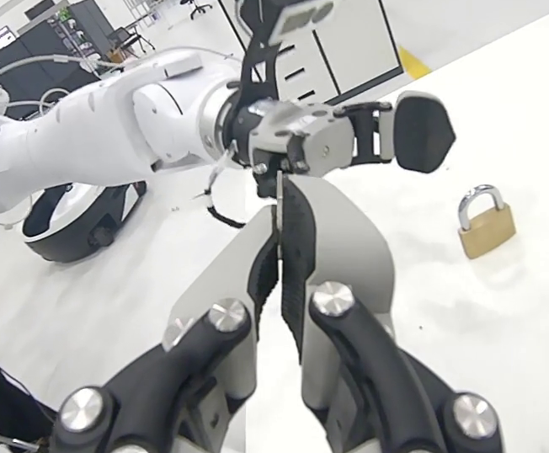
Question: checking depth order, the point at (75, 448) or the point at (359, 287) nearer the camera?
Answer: the point at (75, 448)

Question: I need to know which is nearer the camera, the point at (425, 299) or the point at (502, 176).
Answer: the point at (425, 299)

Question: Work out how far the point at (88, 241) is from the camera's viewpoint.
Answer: about 2432 mm

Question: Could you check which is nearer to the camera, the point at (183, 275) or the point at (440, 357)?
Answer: the point at (440, 357)

